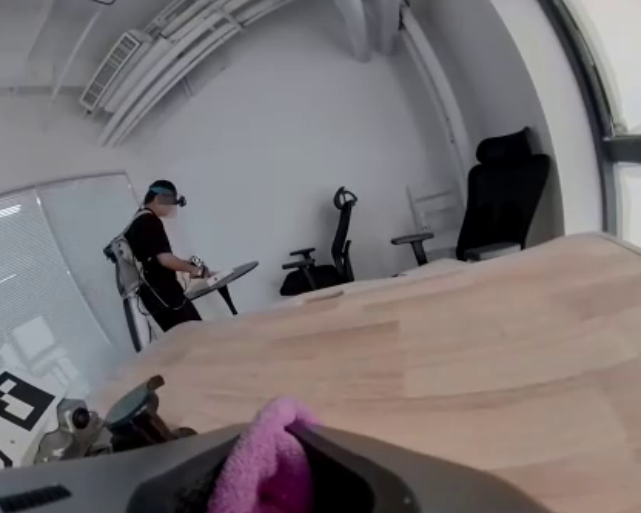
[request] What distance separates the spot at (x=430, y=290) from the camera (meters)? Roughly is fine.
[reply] 0.40 m
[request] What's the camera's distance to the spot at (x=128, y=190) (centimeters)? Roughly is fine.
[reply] 220 cm
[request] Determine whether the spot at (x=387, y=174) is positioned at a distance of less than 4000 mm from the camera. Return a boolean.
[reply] true
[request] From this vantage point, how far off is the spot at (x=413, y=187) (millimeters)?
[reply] 1904 mm
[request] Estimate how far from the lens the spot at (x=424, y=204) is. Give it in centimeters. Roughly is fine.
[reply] 189 cm
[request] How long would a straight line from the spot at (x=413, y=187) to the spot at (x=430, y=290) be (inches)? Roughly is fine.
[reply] 68 in
